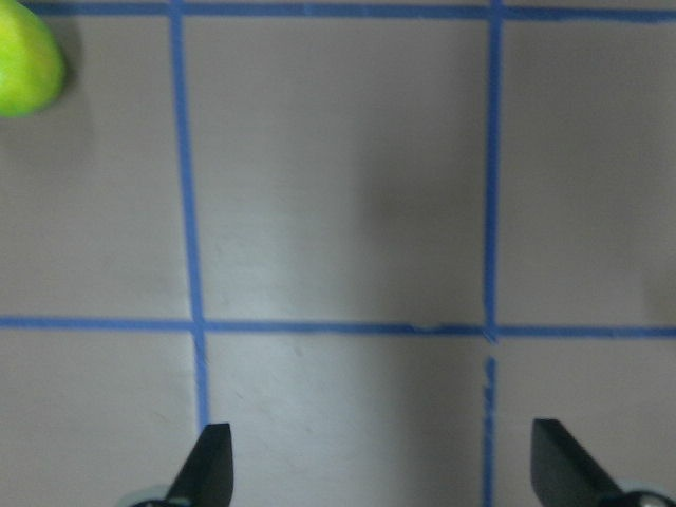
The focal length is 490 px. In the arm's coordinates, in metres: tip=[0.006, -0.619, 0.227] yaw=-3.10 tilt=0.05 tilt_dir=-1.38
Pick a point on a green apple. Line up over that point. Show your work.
Green apple: at (32, 58)
Spot straight below the gripper: (360, 307)
Gap right in the picture ≈ -0.214 m
Gap up in the picture ≈ 0.181 m
Picture right, in the arm's axes = (cos(yaw), sin(yaw)) = (cos(-3.10), sin(-3.10)) = (-0.999, -0.042)
Picture up, in the arm's axes = (-sin(yaw), cos(yaw)) = (0.042, -0.999)
Move = gap right × picture right + gap up × picture up = -0.214 × (-0.999, -0.042) + 0.181 × (0.042, -0.999) = (0.221, -0.172) m
Target = tip + move = (0.006, -0.619) + (0.221, -0.172) = (0.227, -0.791) m
Distance to move = √(0.221² + (-0.172)²) = 0.280 m
Already lined up (within 0.02 m)? 0.280 ≥ 0.02, so no
